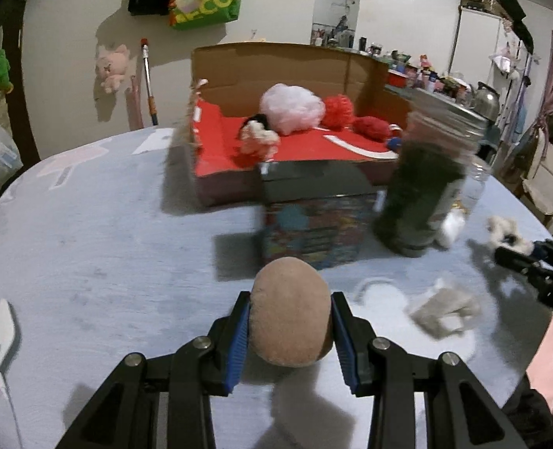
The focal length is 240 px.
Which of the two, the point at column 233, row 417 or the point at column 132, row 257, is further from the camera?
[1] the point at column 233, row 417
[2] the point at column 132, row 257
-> 2
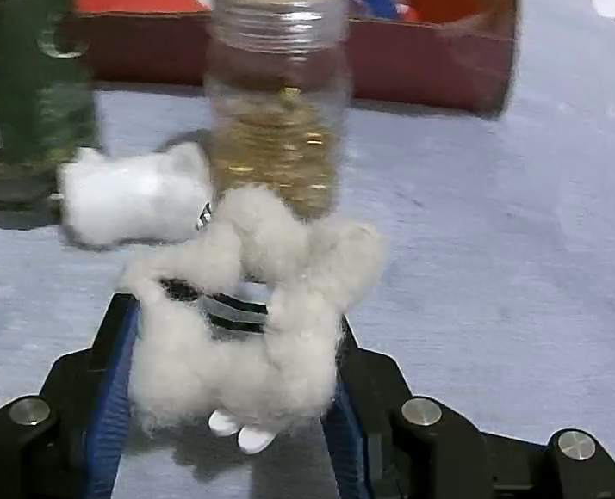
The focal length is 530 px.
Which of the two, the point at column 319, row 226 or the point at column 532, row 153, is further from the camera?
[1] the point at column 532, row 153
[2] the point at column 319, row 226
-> 1
